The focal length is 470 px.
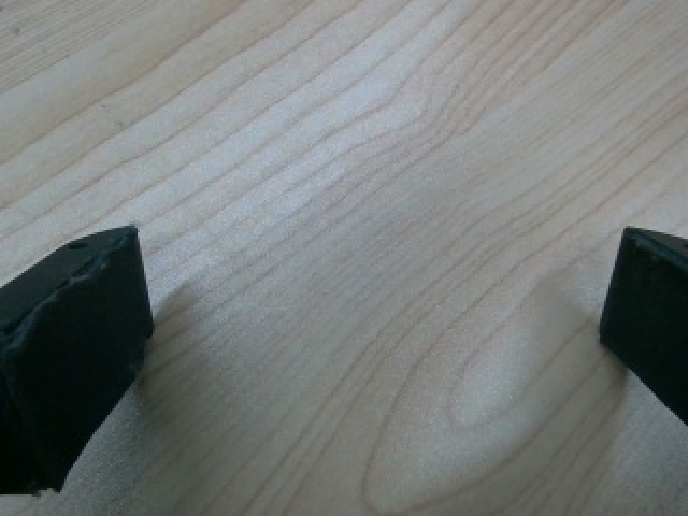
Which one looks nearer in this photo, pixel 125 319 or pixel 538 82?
pixel 125 319

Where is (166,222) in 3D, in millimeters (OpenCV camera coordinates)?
(-40, -8, 104)

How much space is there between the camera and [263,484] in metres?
0.084

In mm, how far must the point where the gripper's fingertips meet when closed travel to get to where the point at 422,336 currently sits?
23

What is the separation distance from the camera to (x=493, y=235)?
104 millimetres

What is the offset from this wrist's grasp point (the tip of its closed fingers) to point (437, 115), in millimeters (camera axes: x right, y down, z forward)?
(14, -38, 4)

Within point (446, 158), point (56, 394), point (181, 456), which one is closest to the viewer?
point (56, 394)

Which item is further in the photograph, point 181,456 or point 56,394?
point 181,456

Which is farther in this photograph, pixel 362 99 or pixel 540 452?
pixel 362 99

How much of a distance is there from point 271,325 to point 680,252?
0.072 metres

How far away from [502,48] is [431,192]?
5.0cm

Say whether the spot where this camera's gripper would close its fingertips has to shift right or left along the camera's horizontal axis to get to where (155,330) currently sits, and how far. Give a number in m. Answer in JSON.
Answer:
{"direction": "left", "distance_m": 0.048}

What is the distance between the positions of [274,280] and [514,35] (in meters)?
0.094

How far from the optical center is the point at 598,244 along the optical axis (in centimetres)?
10.3

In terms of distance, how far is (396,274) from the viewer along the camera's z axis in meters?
0.100

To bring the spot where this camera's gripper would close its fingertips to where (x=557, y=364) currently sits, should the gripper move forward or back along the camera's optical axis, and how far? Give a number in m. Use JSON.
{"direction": "back", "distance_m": 0.019}

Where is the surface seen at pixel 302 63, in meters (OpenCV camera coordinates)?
(-0.011, -0.051, 0.122)

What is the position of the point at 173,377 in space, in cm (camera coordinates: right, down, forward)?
(-3.4, 2.3, 9.1)

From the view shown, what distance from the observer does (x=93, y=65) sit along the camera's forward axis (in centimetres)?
12.1

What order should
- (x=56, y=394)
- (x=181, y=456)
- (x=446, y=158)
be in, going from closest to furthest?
1. (x=56, y=394)
2. (x=181, y=456)
3. (x=446, y=158)

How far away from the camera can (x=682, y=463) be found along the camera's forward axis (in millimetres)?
86

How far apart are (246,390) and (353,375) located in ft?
0.069

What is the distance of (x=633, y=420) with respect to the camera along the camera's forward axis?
89mm

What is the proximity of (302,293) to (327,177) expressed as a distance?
2.9 centimetres

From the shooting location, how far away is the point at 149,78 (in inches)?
4.72

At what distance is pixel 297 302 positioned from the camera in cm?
9.7

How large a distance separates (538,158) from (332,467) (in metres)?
0.083
